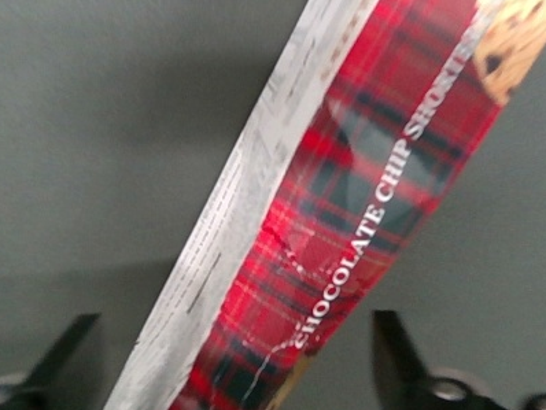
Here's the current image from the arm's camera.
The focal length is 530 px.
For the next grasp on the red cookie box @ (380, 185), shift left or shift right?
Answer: Right.
